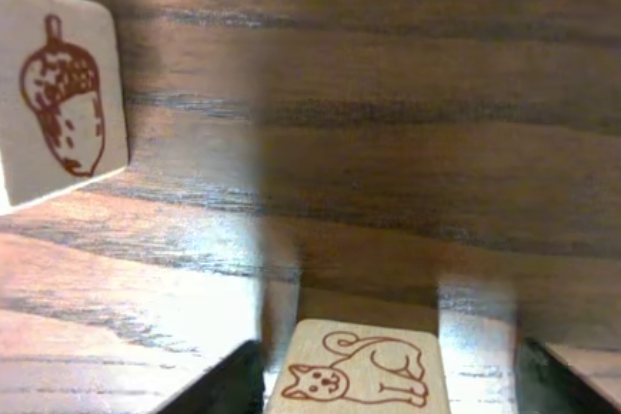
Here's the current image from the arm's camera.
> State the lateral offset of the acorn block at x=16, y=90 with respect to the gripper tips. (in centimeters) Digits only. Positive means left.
+4.8
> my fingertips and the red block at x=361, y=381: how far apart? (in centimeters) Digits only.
1.7
